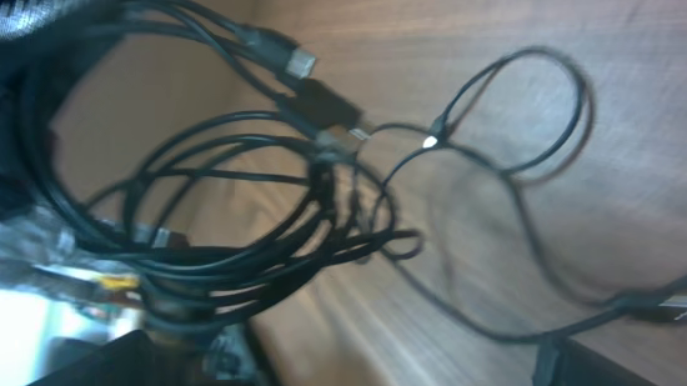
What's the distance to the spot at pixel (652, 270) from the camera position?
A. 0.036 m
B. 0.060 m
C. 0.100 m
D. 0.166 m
D. 0.166 m
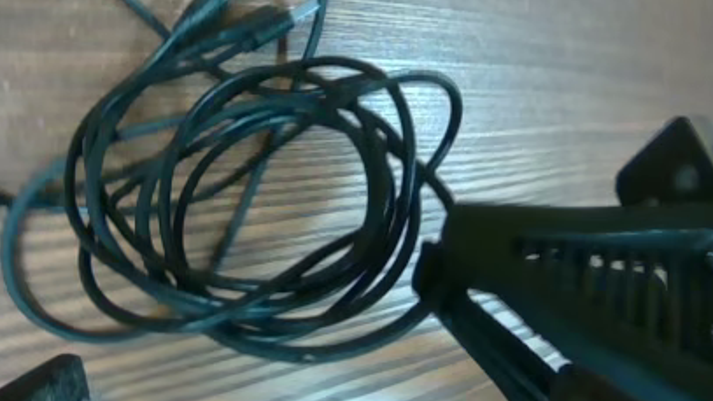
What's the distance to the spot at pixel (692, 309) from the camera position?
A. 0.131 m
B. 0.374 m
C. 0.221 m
A. 0.131 m
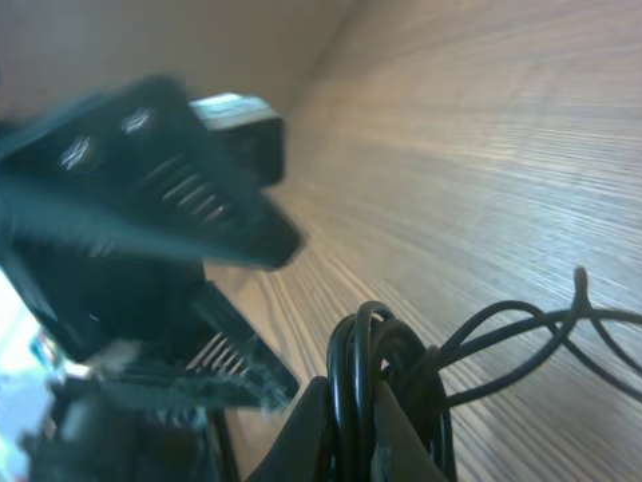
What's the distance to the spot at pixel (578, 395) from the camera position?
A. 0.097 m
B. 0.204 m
B. 0.204 m
